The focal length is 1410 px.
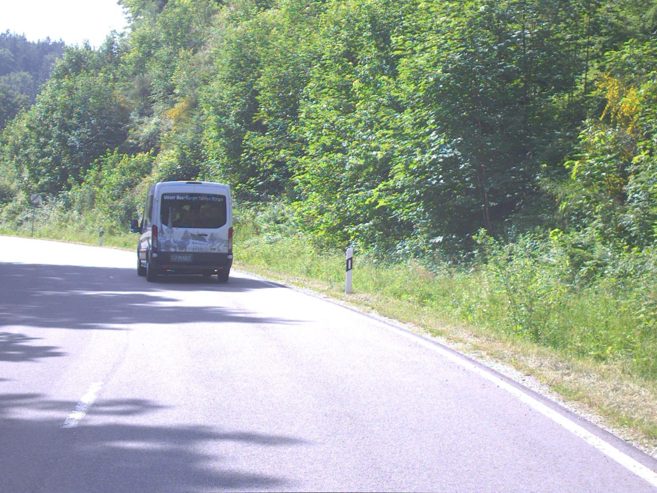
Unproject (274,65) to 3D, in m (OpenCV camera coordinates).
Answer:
(-2.53, -8.38, 65.71)

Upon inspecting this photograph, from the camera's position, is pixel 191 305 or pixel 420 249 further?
pixel 420 249

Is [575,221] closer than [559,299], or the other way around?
[559,299]

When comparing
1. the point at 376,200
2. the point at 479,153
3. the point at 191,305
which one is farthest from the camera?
the point at 376,200

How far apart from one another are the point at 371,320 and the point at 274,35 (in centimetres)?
4739

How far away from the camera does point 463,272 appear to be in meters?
32.8

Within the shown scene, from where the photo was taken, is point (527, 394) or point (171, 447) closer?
point (171, 447)

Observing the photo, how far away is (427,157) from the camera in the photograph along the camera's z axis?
32457 millimetres

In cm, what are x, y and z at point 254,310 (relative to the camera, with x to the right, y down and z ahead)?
(-126, 108, 2393)

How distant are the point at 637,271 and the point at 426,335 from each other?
5816mm

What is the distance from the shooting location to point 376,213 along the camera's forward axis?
133 ft

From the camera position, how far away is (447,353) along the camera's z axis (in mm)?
16610

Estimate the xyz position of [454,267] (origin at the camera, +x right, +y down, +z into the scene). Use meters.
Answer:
(2.90, 0.48, 32.45)

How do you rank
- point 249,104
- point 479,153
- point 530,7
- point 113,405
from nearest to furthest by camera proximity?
point 113,405, point 479,153, point 530,7, point 249,104

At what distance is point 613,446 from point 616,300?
11.4m

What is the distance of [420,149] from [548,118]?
456 centimetres

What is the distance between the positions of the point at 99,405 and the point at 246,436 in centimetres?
203

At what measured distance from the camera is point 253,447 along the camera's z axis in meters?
9.66

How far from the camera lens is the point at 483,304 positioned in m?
26.5

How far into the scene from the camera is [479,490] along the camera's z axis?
808 centimetres

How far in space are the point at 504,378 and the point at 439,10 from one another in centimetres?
2638

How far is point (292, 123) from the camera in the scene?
5881cm

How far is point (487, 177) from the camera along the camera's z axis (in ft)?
115
